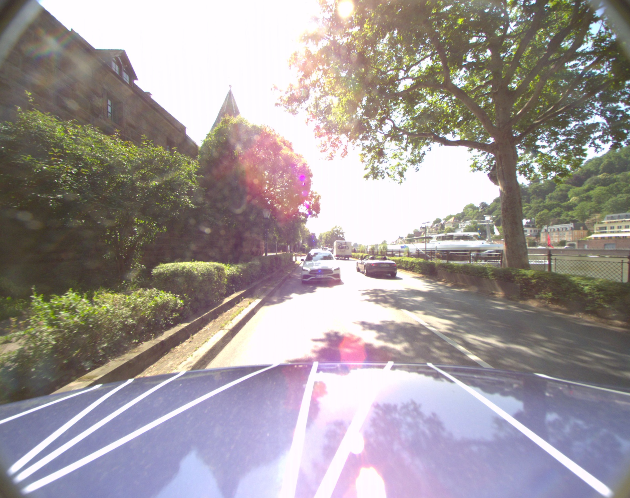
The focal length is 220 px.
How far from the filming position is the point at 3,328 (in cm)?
422

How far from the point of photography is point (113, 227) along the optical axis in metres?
7.23

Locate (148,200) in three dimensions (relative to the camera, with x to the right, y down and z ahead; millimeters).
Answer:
(-5445, -1667, 7171)

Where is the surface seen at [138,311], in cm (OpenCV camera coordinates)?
(-245, 82, 304)

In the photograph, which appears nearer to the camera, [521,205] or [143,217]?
[143,217]

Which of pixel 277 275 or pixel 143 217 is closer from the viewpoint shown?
pixel 143 217

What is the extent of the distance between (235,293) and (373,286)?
5.83 m

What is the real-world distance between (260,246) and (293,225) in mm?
9134

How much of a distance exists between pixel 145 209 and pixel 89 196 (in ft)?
4.26

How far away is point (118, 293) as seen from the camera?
7408mm

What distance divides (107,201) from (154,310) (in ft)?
15.4

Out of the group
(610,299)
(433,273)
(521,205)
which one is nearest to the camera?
(610,299)

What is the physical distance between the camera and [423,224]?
786 inches

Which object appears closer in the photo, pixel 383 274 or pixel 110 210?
pixel 110 210

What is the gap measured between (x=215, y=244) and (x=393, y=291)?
16.7 metres

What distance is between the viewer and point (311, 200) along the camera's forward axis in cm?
1742

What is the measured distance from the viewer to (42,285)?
5.94m

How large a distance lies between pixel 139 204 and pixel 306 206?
12.7 meters

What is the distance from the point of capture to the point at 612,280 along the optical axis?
7680mm

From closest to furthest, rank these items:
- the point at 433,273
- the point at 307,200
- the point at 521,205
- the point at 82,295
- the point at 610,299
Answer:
the point at 610,299 → the point at 82,295 → the point at 521,205 → the point at 433,273 → the point at 307,200

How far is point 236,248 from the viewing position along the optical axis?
19.8m

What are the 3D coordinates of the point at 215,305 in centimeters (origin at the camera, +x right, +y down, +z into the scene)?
(-227, 121, 499)

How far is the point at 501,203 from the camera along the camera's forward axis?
9164 millimetres
